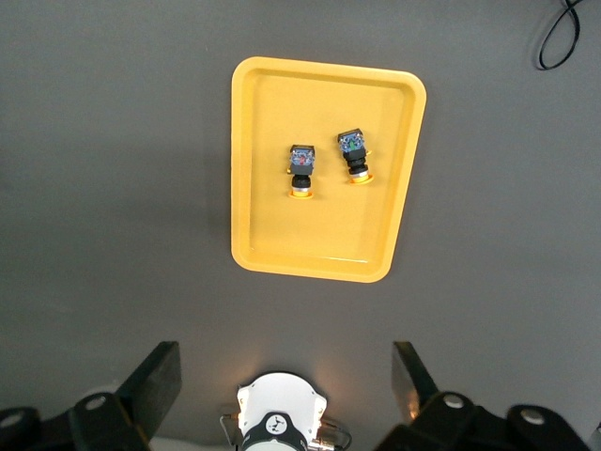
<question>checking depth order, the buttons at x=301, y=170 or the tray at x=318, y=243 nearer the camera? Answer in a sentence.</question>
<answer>Depth-wise, of the buttons at x=301, y=170 and the tray at x=318, y=243, the nearer is the buttons.</answer>
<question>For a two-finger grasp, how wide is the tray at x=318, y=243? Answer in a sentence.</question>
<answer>Width-wise, the tray at x=318, y=243 comes in at 26.7 cm.</answer>
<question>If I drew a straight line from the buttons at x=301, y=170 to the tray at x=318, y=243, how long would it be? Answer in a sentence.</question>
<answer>A string stretched from the buttons at x=301, y=170 to the tray at x=318, y=243 would measure 14.3 cm.</answer>
